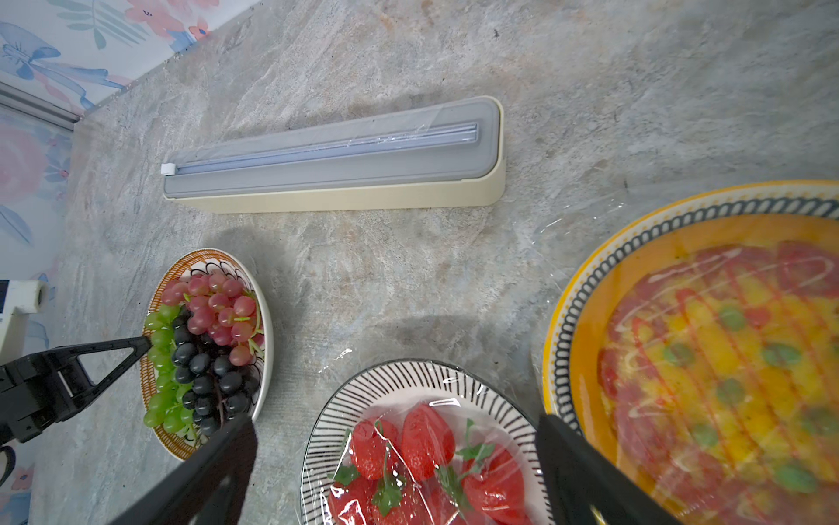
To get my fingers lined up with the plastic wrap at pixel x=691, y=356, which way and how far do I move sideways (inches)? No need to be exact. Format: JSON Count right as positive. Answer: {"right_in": 6}
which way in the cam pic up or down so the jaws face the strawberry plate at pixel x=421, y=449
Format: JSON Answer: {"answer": "down"}
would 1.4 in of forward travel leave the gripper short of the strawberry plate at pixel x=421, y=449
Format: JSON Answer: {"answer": true}
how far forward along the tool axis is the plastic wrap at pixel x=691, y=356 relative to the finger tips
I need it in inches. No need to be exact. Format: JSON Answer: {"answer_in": 3}
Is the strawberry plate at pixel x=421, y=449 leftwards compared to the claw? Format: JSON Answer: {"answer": false}
